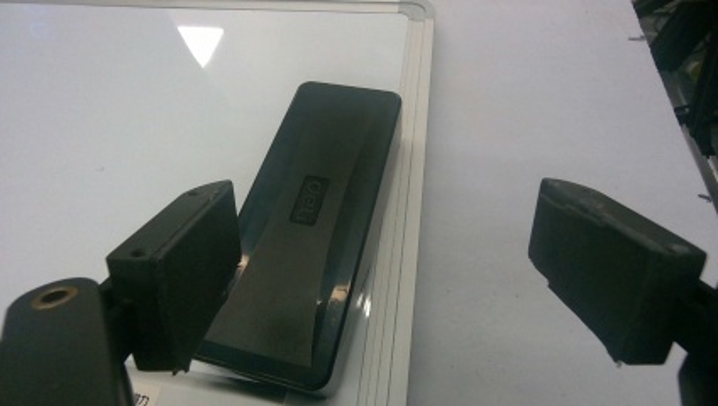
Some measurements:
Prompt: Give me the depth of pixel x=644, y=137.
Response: 19.8 centimetres

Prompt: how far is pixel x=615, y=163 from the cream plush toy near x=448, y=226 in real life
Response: not in view

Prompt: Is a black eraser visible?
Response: yes

